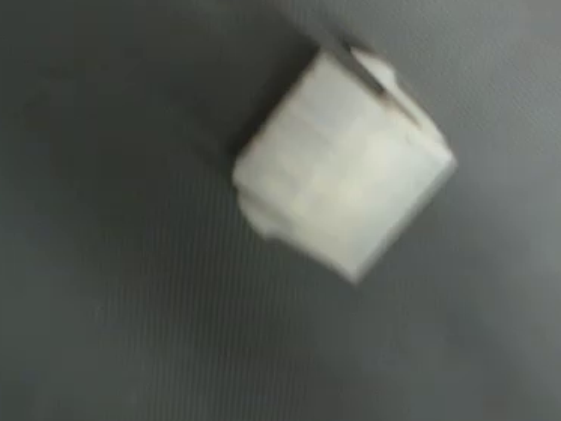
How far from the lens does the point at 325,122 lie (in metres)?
0.132

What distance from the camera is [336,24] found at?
139 mm

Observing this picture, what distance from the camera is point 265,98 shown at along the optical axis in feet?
0.468

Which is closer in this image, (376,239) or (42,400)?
(376,239)

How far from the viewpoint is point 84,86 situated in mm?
143

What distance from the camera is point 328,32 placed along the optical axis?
5.49 inches

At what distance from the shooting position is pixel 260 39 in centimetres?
14.0

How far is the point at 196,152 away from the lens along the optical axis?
5.72 inches

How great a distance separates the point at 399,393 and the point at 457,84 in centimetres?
5.5

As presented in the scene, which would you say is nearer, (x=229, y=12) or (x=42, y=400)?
(x=229, y=12)

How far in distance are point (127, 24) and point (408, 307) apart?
0.064 metres

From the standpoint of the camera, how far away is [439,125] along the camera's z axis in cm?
14.3

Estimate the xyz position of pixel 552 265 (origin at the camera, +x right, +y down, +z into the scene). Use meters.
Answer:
(0.045, 0.009, 0.150)

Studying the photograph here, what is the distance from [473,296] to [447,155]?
31 millimetres

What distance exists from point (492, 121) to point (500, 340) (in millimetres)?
39

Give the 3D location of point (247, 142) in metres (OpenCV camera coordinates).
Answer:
(-0.005, -0.011, 0.145)

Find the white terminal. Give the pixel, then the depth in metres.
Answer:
(342, 164), 0.133 metres

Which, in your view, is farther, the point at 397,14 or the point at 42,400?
the point at 42,400
